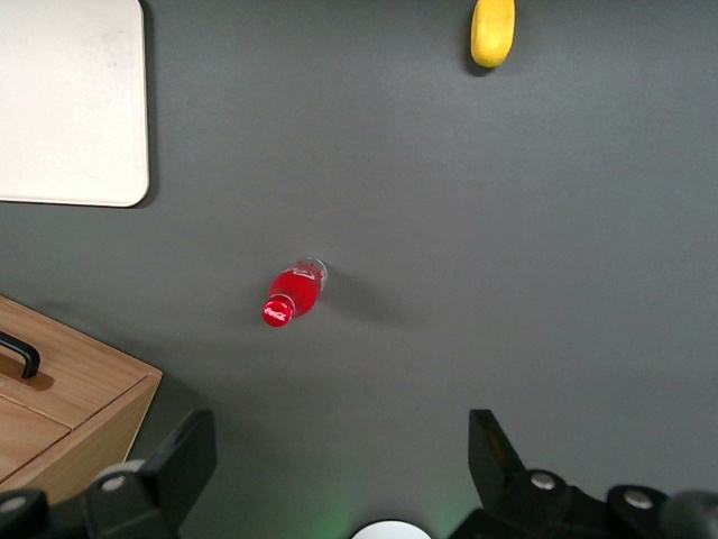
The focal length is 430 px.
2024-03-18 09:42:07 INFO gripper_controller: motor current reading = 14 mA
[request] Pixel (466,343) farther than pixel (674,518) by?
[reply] ~0.518 metres
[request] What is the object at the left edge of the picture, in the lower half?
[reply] It is a wooden cabinet or drawer unit with a black handle.
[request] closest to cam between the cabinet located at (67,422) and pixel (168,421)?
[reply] the cabinet located at (67,422)
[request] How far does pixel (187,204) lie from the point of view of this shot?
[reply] ~0.576 metres
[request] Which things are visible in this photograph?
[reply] The photograph shows a red bottle, a yellow object, a white board or tray, a wooden drawer unit, a round white object, parts of a black gripper and a grey surface.
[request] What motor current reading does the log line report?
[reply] The log line reports a motor current reading of 14 mA.
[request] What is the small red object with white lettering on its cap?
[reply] It is a small bottle with a red cap.
